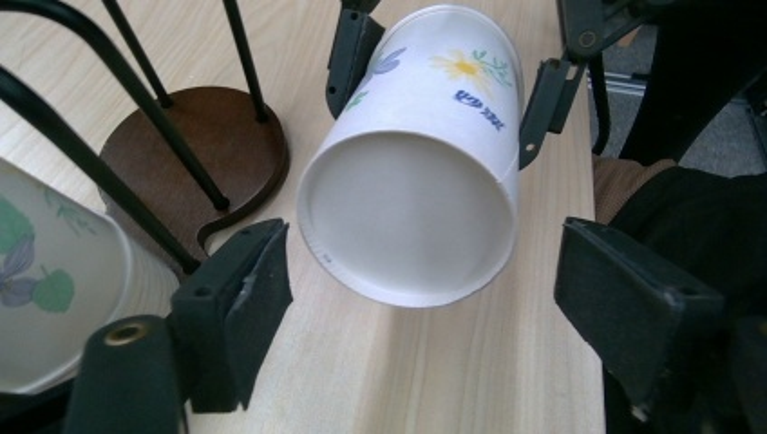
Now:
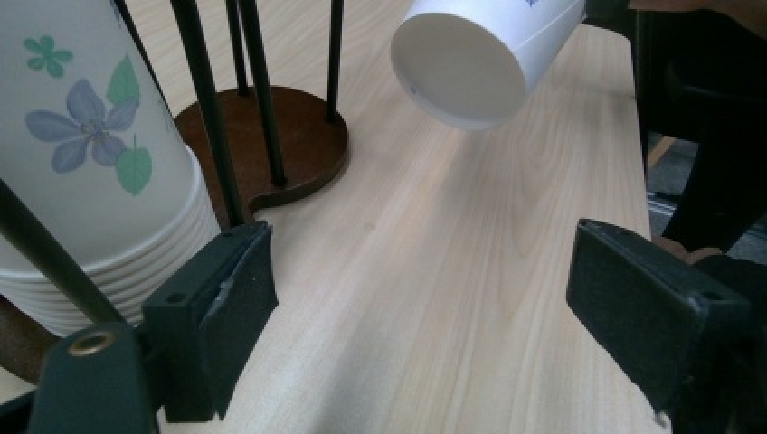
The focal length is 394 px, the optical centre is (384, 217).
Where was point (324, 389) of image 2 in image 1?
[299, 402]
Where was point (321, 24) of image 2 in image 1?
out of view
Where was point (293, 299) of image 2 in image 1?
hidden
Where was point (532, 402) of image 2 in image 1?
[482, 377]
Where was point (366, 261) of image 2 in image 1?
[320, 269]
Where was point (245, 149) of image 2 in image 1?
[180, 173]
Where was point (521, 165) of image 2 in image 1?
hidden
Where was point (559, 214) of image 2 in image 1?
hidden
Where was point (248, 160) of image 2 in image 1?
[186, 186]
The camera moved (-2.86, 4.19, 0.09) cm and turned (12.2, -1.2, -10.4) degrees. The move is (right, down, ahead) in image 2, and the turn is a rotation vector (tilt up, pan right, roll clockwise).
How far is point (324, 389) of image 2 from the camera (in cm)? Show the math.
Match in image 1: (299, 402)
Lens distortion: small
Corrected for the turn = (299, 402) rotated by (-12.2, 1.2, 10.4) degrees = (253, 494)
Shift in y = 494 - 389 = 105 px
Pixels from centre = 494 - 217 = 277 px
Depth = (focal length × move down - pixels from centre × move ahead) / shift = (394 × 4.19 - 277 × 0.09) / 105 = (1650.86 - 24.93) / 105 = 1625.93 / 105 = 15.5 cm
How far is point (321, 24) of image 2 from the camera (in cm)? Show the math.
Match in image 1: out of view, so can't triangulate
Depth by eye ≈ 37.7 cm
